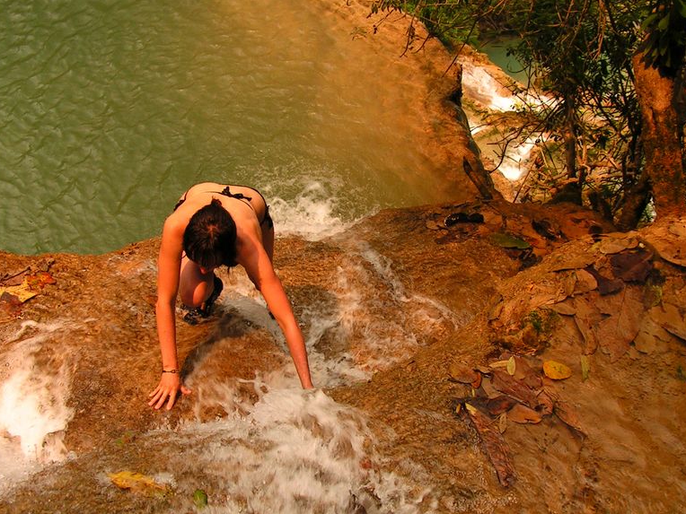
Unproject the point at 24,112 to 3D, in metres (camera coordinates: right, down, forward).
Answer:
(-3.11, -1.41, 6.39)

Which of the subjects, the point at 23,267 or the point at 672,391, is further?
the point at 23,267

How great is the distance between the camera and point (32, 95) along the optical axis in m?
6.53

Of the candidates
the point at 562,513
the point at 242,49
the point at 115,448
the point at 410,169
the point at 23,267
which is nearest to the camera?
the point at 562,513

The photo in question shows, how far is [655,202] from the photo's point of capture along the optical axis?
3905 millimetres

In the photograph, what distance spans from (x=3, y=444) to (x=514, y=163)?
250 inches

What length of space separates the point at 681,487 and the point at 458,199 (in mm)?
3321

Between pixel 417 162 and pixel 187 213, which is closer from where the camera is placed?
pixel 187 213

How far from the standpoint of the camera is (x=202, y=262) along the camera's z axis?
2.81 m

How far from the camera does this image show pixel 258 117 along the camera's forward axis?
628cm

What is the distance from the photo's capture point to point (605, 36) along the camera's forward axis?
436 centimetres

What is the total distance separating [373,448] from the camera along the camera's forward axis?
2596 millimetres

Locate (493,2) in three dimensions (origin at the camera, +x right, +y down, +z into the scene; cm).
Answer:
(138, -233, 582)

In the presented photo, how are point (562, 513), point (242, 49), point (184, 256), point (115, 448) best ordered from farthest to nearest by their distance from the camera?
1. point (242, 49)
2. point (184, 256)
3. point (115, 448)
4. point (562, 513)

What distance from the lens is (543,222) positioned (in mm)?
4466

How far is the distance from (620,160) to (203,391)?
4.29 m

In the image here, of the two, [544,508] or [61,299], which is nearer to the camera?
[544,508]

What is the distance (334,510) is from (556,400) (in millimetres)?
1019

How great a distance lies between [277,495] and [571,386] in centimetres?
130

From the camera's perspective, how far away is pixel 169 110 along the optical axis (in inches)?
251

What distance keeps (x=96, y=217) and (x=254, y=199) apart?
2.81 m

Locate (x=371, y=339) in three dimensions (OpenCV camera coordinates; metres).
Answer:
(0.17, 0.49, 3.79)

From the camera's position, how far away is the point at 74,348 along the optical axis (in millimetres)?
3424
